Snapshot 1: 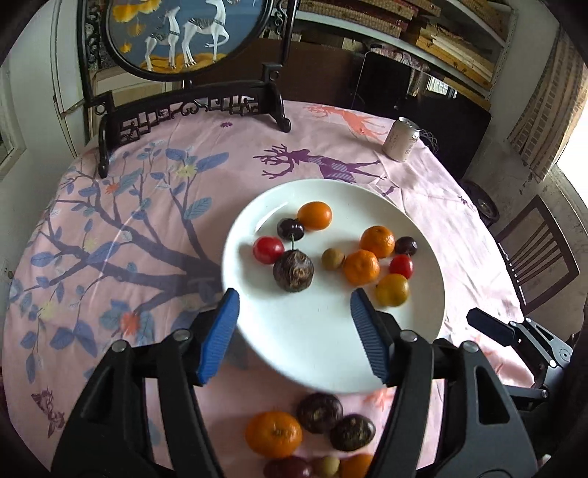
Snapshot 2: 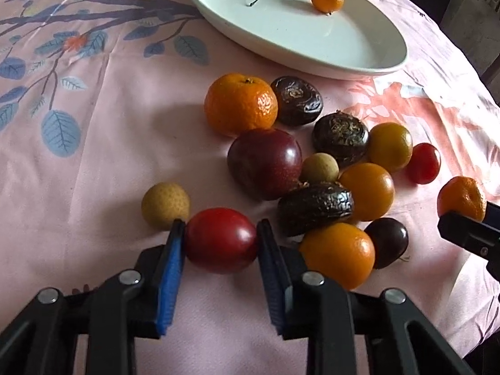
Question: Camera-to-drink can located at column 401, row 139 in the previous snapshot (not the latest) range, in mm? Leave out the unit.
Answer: 406

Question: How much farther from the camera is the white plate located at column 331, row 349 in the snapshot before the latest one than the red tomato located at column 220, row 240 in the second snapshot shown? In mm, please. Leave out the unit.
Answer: 90

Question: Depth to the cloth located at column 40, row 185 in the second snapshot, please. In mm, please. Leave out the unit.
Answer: 140

